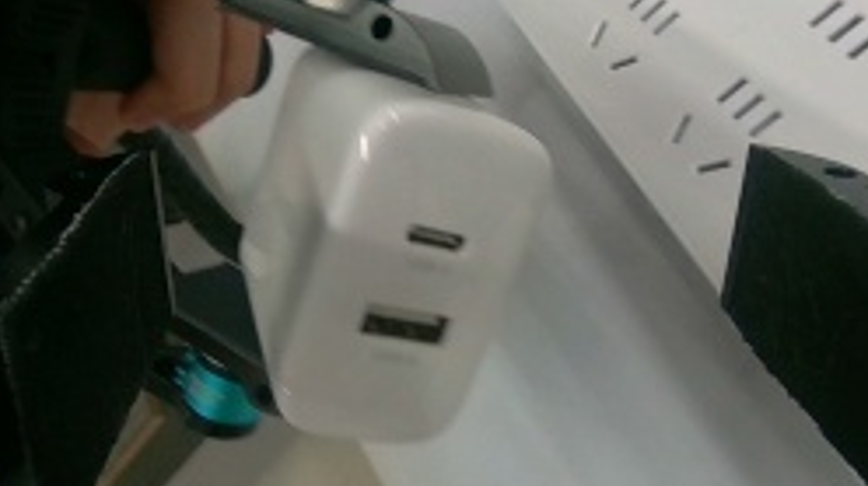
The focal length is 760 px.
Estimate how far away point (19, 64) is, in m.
0.149
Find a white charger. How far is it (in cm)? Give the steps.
Position in the image: (400, 194)
Edges: (317, 430), (431, 96)
Size in the image = √((431 - 317)² + (430 - 96)²) = 353 px
Real size ≈ 4.8 cm
Distance = focal length × real size / size in the image = 760 × 4.8 / 353 = 10.3 cm
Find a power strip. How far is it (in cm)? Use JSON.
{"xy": [757, 1], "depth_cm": 18.2}
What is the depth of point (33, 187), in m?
0.143
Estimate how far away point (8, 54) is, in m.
0.146
